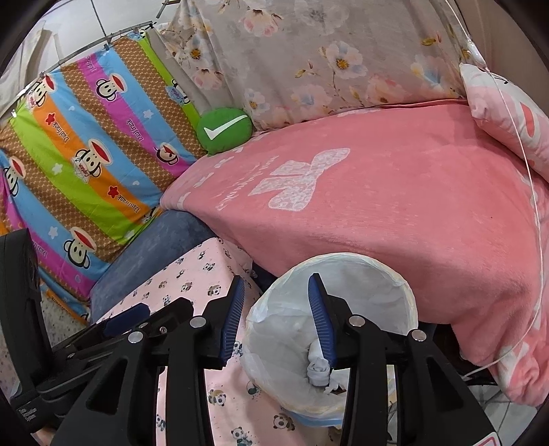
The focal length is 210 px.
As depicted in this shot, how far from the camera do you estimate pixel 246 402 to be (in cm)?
22.0

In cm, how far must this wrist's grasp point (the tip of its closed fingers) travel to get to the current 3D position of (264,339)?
22.1

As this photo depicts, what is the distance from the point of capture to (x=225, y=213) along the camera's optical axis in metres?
0.587

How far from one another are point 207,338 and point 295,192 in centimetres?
43.1

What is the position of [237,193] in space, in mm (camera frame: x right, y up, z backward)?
(-112, 112, -620)

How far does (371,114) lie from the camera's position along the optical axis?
0.651 meters

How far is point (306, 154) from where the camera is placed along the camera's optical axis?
62.6cm

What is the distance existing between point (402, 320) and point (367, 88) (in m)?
0.818

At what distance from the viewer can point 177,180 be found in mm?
1120

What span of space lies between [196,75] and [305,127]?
30.25 inches

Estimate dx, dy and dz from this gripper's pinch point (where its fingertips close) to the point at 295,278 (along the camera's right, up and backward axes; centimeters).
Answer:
(3.3, -4.4, -22.7)

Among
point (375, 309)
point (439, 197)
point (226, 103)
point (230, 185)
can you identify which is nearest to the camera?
point (439, 197)

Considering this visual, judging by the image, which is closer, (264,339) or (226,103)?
(264,339)

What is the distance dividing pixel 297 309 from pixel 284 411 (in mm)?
190

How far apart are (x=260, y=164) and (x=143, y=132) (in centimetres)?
76.3

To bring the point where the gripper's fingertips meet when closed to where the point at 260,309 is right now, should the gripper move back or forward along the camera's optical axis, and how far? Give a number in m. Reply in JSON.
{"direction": "forward", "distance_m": 0.188}

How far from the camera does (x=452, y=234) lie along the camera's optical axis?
0.741 ft

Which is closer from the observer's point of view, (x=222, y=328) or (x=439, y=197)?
(x=222, y=328)

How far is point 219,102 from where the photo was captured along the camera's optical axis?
1137 mm

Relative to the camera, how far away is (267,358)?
28.4cm

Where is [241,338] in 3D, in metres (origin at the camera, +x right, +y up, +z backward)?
(-0.055, -0.172, -0.307)

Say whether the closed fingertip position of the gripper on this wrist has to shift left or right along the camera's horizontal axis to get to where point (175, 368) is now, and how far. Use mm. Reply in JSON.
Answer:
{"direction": "left", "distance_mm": 36}

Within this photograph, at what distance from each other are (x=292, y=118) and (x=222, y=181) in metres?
0.559

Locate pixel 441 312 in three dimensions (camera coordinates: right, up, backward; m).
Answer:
(0.289, -0.143, -0.268)

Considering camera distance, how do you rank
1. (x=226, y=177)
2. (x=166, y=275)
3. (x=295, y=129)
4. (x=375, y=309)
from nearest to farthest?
(x=375, y=309) < (x=166, y=275) < (x=226, y=177) < (x=295, y=129)

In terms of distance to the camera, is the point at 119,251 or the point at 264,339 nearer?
the point at 264,339

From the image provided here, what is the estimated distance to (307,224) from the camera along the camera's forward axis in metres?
0.393
